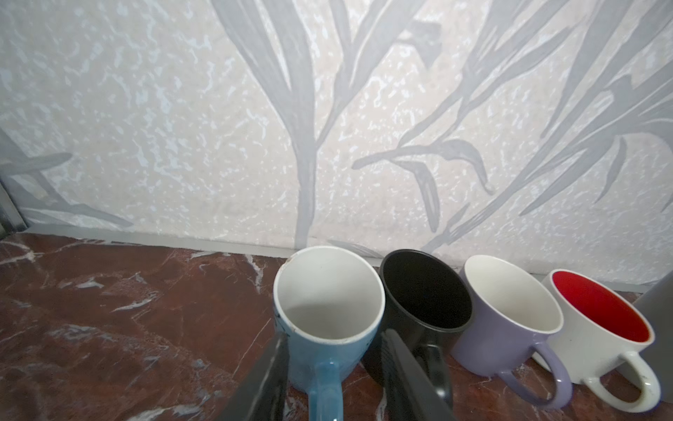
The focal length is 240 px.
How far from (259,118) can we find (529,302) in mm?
350

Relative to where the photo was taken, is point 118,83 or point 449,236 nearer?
point 118,83

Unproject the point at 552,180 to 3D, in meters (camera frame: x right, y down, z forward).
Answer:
(0.317, -0.040, 0.344)

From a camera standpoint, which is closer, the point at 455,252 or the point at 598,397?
the point at 598,397

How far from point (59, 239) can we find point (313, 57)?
0.375 m

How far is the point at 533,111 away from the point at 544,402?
0.959 feet

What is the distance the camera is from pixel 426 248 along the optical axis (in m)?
0.393

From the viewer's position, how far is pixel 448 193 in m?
0.347

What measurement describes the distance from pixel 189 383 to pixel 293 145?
0.247 metres

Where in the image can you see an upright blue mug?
(327, 321)

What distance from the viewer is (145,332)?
0.227 metres

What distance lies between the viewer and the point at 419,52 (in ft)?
0.845

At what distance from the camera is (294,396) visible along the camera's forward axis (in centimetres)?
20.5

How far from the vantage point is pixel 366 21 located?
0.793 ft

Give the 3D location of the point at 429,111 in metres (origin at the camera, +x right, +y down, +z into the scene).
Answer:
(0.115, -0.112, 0.289)

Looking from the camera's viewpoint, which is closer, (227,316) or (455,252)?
(227,316)

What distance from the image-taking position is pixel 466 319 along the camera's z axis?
0.188 metres

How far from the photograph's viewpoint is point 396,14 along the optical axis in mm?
241
